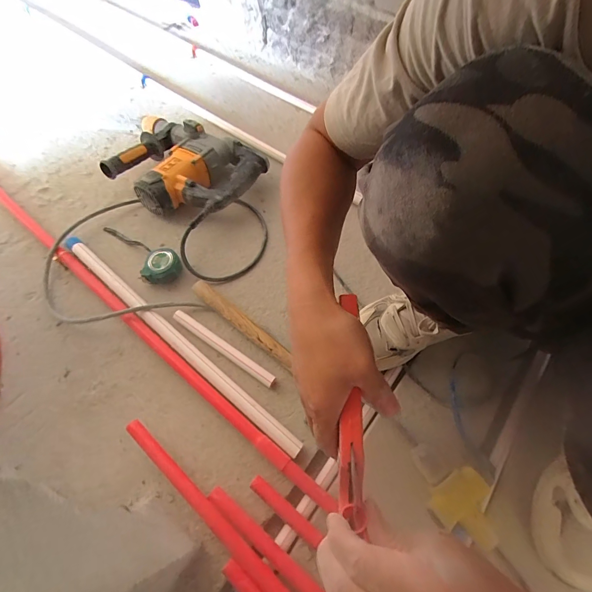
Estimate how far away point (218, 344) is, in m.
0.556
